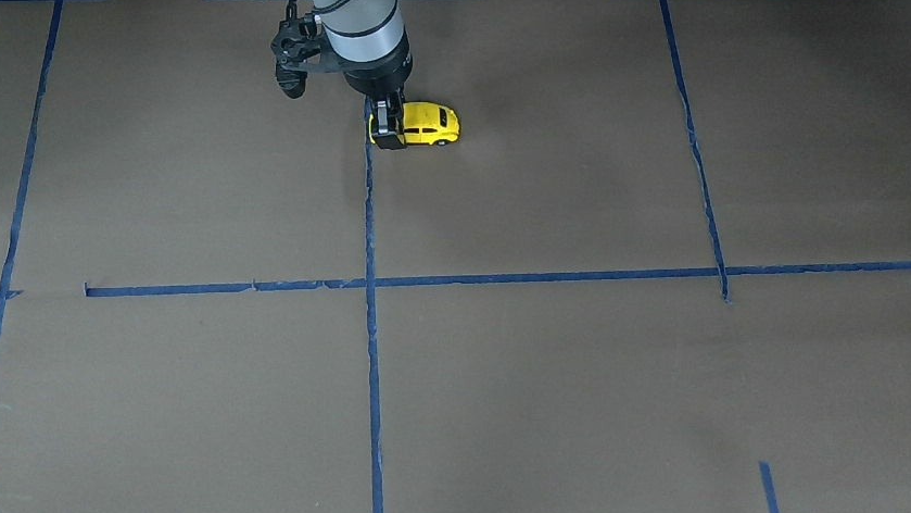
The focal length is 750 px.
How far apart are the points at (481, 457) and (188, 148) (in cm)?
48.3
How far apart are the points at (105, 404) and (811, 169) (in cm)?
85.3
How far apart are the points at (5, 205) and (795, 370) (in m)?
0.90
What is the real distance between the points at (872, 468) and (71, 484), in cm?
81.4
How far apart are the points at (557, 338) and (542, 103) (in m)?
0.29
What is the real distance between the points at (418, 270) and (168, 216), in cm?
29.1
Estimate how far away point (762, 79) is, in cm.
96.9
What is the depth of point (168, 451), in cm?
75.5
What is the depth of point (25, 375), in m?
0.78
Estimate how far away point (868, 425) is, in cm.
79.2
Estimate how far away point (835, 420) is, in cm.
79.2
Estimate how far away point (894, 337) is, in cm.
83.2
